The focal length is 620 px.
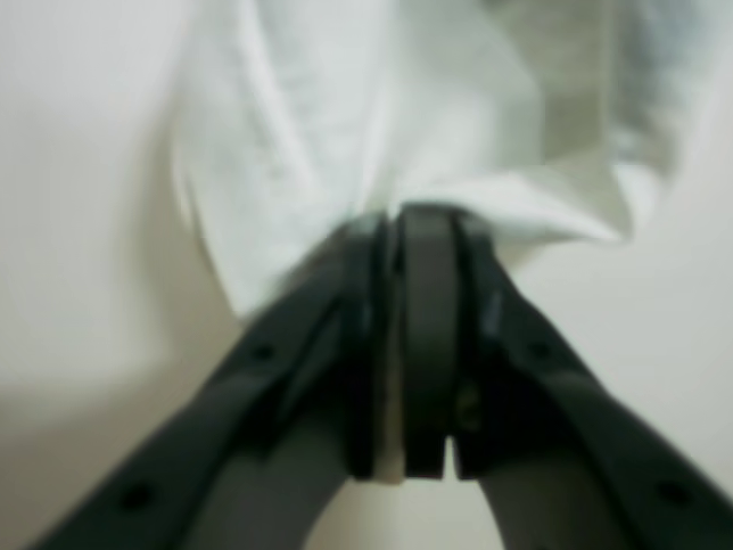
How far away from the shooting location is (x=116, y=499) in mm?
63

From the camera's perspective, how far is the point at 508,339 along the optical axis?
86 mm

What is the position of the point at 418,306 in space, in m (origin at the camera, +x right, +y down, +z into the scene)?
(0.008, 0.005, 0.094)

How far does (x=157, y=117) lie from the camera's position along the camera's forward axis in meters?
0.15

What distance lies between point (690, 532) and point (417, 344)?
4.6cm

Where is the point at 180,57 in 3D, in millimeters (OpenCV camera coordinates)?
(-42, -50, 147)

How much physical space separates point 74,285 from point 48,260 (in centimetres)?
1.1

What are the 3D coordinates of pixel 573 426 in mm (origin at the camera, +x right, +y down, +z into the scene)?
(24, 17, 69)

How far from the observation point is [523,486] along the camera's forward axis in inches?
3.25

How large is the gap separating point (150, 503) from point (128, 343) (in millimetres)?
108

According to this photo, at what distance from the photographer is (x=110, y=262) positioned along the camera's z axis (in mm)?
162

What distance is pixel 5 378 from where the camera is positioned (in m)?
0.18

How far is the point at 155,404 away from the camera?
0.16m

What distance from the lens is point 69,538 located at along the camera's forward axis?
5.9 cm

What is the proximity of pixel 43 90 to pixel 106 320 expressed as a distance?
6.1 centimetres

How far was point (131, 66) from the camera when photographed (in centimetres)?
15.3
